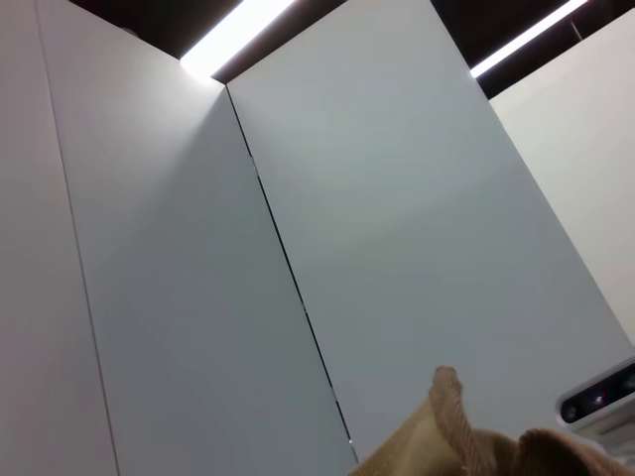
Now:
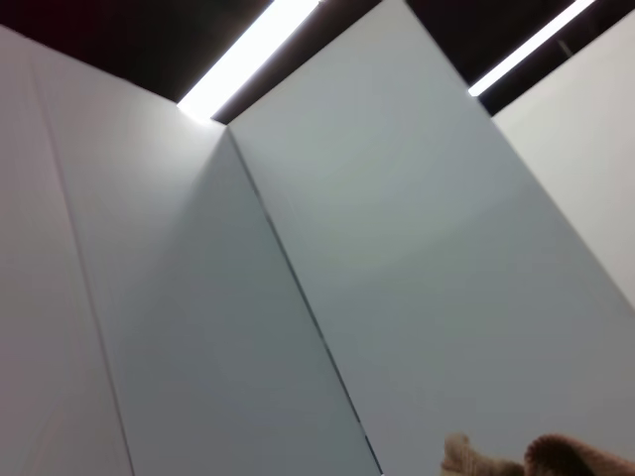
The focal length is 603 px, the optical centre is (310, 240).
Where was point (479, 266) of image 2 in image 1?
[461, 239]
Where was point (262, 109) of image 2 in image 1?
[262, 71]
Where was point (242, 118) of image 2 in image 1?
[241, 78]
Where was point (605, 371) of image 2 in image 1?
[572, 347]
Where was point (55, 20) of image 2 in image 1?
out of view
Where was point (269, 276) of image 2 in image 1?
[257, 236]
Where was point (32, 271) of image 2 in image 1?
[24, 210]
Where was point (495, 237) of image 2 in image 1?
[479, 213]
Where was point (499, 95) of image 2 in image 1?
[503, 75]
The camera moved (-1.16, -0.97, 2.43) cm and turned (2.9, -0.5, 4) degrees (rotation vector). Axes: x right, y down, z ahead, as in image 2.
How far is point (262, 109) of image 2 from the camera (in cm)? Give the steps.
Match in image 1: (262, 71)
Lens distortion: small
With the camera's turn undone = (262, 71) rotated by (-2.9, 0.5, -4) degrees = (257, 107)
Shift in x = 257 - 262 = -5 px, too small to triangulate
Depth by eye: about 133.9 cm
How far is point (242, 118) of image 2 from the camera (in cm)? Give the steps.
Match in image 1: (241, 78)
Lens distortion: small
With the camera's turn undone = (241, 78) rotated by (-2.9, 0.5, -4) degrees = (237, 115)
Shift in x = 237 - 242 = -5 px, too small to triangulate
Depth by eye: about 136.1 cm
